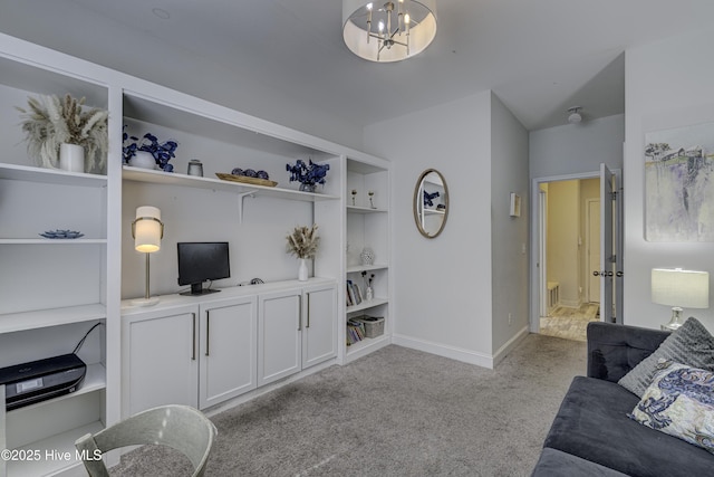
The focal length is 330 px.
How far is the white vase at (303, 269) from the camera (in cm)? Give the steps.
Opposite edges: (304, 258), (303, 281)
Real size ~ 23.2 cm
Apparent size = sqrt((304 - 303)**2 + (281 - 258)**2) = 23 px
Distance = focal length * real size / apparent size = 330 * 23.2 / 23 = 332.9 cm
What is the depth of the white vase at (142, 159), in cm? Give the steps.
Opposite edges: (128, 160), (156, 165)
Real size ~ 18.4 cm
Apparent size = sqrt((156 - 128)**2 + (165 - 160)**2) = 28 px
Distance = focal length * real size / apparent size = 330 * 18.4 / 28 = 216.9 cm
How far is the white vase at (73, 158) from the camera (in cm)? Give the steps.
Opposite edges: (72, 143), (72, 172)
Real size ~ 15.3 cm
Apparent size = 172 - 143 = 29 px
Distance = focal length * real size / apparent size = 330 * 15.3 / 29 = 174.1 cm
